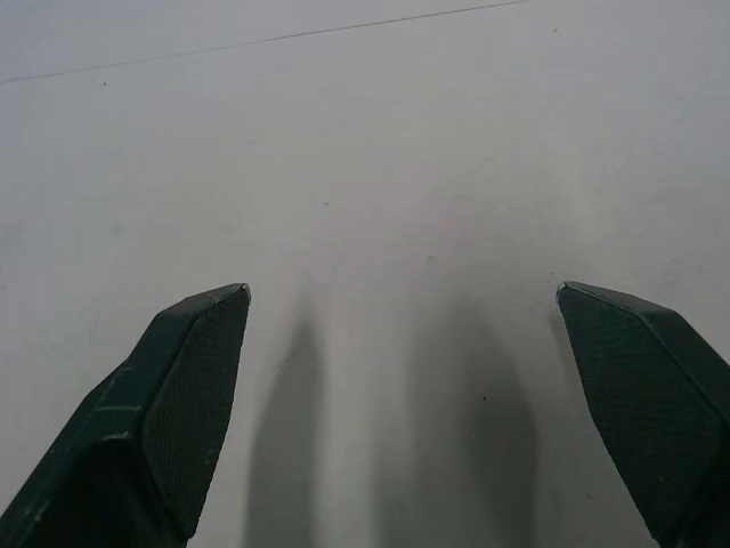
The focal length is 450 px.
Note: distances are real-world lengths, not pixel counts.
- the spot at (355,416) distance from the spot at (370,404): 5 mm
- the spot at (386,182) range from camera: 159 mm
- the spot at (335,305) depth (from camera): 130 mm
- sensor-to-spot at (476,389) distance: 107 mm
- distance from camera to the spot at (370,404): 109 mm
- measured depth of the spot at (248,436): 108 mm
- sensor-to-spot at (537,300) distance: 120 mm
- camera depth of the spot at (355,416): 108 mm
